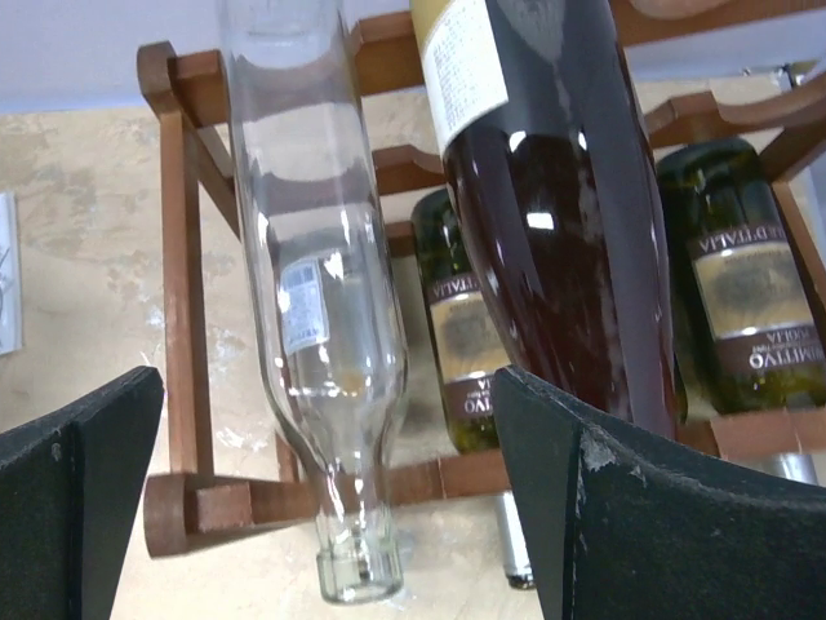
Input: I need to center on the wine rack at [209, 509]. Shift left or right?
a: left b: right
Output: a
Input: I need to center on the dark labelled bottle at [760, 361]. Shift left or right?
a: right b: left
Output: a
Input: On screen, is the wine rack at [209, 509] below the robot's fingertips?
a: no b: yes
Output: b
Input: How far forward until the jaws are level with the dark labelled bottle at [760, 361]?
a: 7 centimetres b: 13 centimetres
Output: b
